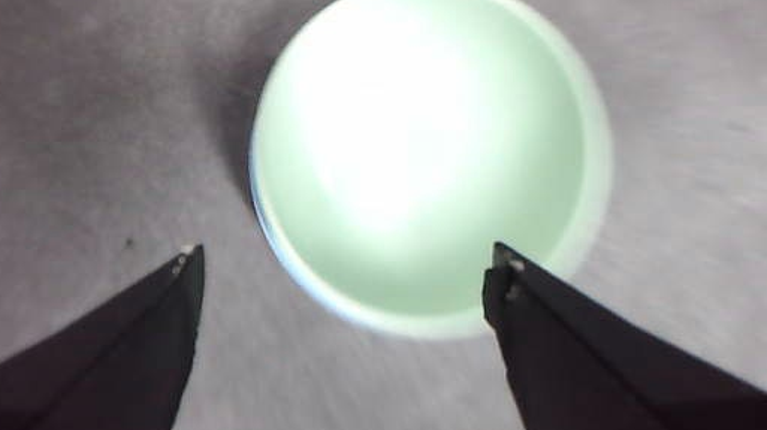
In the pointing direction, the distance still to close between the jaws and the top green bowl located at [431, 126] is 0.218 meters.
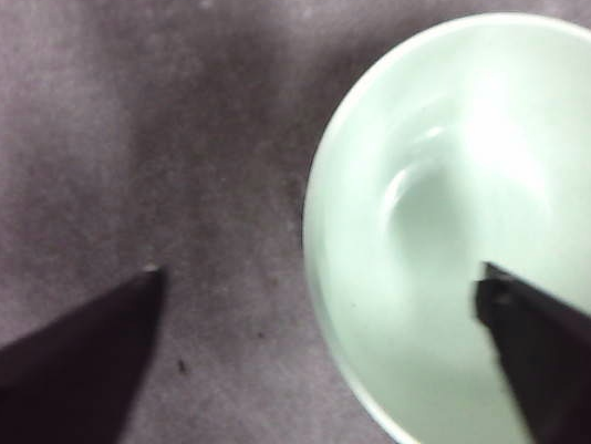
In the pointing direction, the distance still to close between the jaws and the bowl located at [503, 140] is 0.084 meters.
